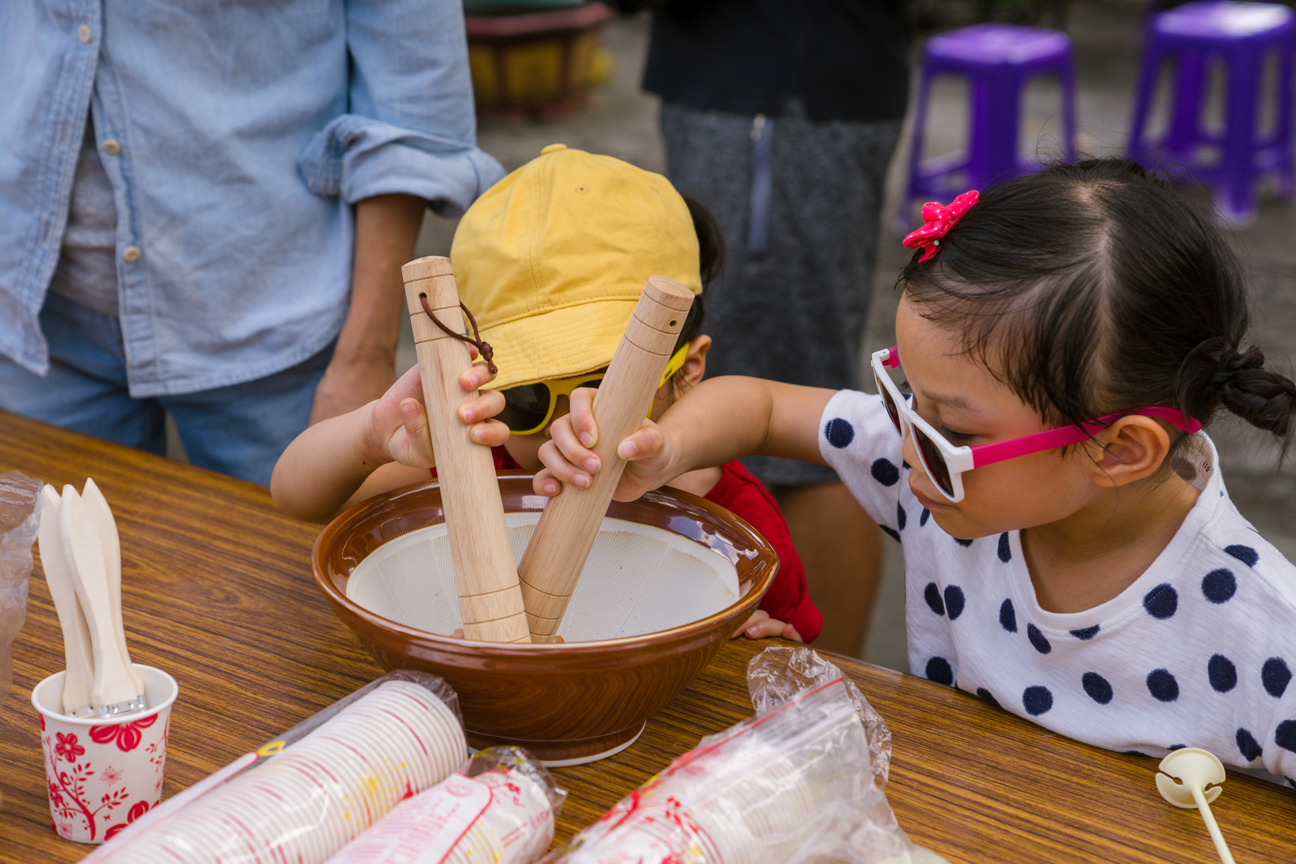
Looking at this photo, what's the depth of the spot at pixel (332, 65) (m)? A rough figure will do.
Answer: Approx. 1.13 meters.
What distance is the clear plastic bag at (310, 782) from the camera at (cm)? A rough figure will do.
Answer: Approx. 67 centimeters.
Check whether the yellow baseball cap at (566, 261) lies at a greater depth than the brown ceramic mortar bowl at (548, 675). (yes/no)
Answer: Yes.
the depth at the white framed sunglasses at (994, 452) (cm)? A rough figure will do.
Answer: Approx. 82 centimeters.
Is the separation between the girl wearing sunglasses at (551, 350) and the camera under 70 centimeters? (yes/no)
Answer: No.
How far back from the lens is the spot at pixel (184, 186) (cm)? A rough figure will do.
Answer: Approx. 109 centimeters.
